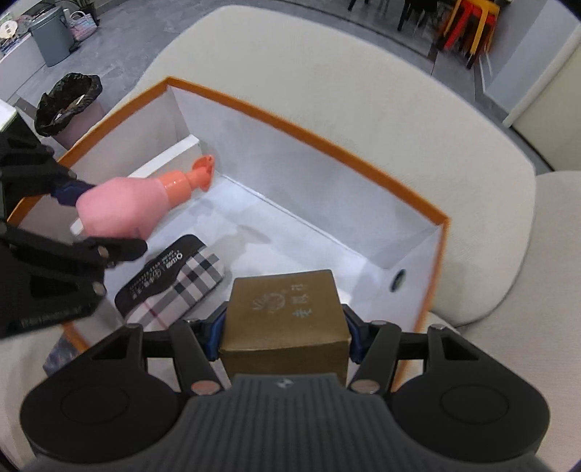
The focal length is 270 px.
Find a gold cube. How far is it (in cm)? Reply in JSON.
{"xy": [287, 312], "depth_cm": 11.4}
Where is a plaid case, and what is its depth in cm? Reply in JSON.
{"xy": [182, 287], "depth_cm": 21.3}
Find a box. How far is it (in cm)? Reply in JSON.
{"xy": [325, 144], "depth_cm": 19.6}
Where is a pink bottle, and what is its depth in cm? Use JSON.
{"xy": [124, 211], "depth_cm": 13.7}
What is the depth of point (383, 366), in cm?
6.6
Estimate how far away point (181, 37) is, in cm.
29.4
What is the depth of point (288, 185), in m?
0.251
